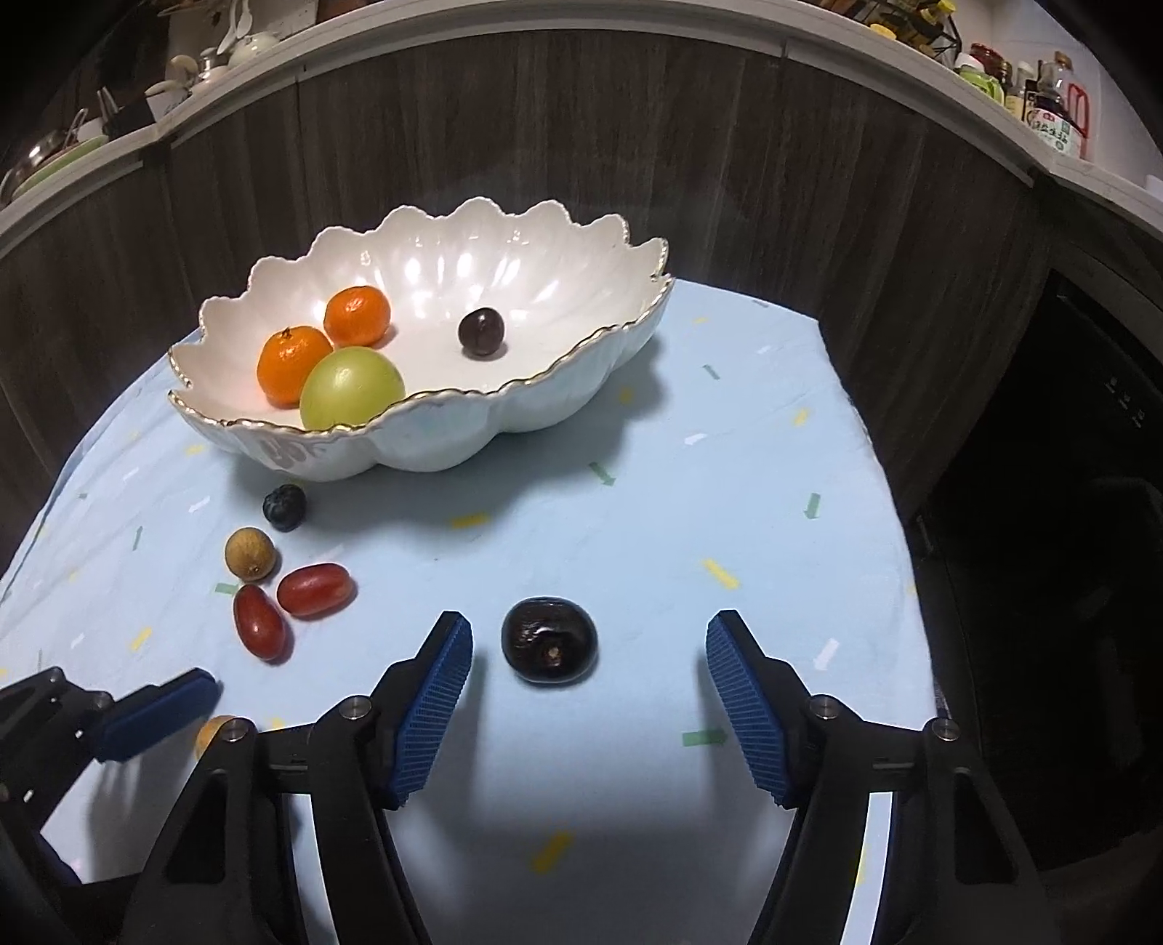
Camera depth of the scalloped bowl at pixel (x=451, y=437) relative to the dark grape: closer.
The side of the image the dark plum must move toward to reach the green fruit at pixel (x=351, y=387) is the left.
Shifting the scalloped bowl at pixel (x=451, y=437) onto where the green fruit at pixel (x=351, y=387) is means going, along the camera's axes, 5 centimetres left, 2 centimetres up and 2 centimetres forward.
Compared with the dark plum, the dark grape is, in distance from the camera, farther.
Vertical direction in the photo, the dark plum to the dark grape: up.
